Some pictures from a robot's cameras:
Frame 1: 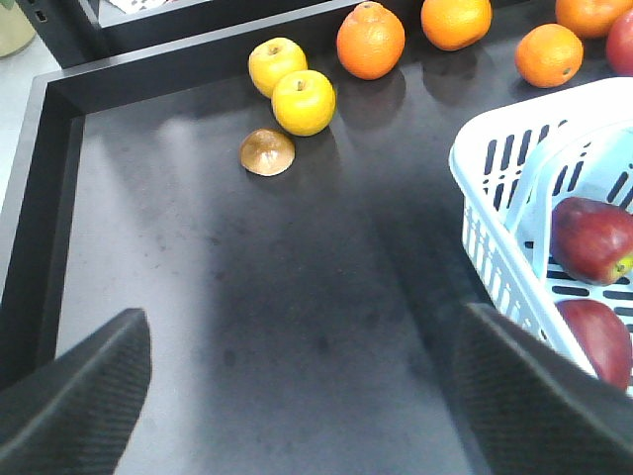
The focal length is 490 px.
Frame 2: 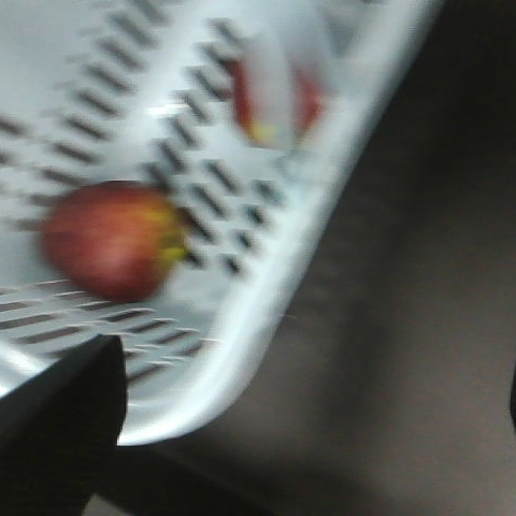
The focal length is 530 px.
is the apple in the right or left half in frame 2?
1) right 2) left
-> 2
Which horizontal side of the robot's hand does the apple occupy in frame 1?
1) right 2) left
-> 1
